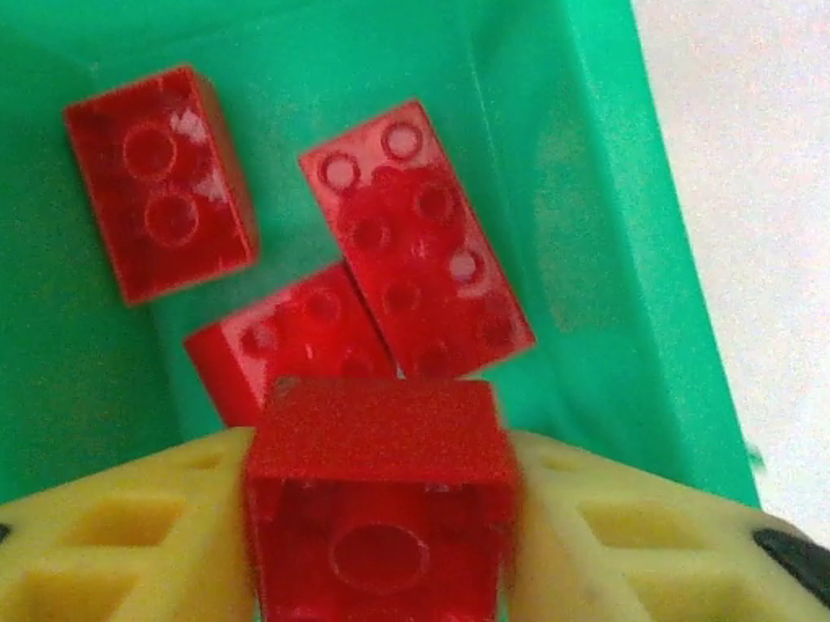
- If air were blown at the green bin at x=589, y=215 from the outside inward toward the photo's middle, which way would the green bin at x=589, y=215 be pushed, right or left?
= left
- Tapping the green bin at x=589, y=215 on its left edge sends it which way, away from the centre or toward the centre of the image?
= away from the centre
